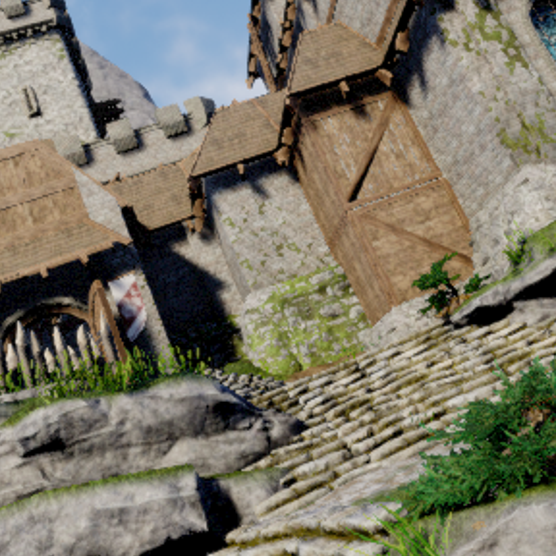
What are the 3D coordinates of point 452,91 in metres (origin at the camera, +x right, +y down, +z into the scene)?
(4.48, -4.76, 15.63)

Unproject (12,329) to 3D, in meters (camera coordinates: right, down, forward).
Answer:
(-7.74, 1.49, 18.24)

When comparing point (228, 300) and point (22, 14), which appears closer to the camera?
point (228, 300)

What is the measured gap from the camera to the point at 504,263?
14.4 metres

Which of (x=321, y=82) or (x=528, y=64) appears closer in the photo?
(x=528, y=64)

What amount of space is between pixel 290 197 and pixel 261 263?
2444 millimetres

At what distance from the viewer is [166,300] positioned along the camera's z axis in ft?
71.3

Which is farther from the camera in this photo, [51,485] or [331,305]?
[331,305]

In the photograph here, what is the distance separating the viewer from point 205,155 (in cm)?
2015

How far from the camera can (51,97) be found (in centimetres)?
4258

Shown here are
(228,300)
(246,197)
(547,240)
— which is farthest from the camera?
(228,300)

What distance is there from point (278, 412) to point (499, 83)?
9466 millimetres

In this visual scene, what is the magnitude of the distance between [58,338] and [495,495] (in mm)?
10788

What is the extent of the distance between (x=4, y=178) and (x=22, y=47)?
2898 cm

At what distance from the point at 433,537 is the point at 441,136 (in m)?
13.9

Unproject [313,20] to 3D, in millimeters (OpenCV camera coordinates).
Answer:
(1309, -9251, 22045)

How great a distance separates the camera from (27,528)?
866 cm

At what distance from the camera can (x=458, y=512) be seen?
488cm

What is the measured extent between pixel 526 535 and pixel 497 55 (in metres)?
13.2

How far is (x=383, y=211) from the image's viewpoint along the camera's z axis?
16.8 m

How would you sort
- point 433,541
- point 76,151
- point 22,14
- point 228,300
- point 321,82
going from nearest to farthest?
point 433,541, point 321,82, point 228,300, point 76,151, point 22,14

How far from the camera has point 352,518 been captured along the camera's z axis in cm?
599

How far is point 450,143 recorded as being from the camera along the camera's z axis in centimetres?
1659
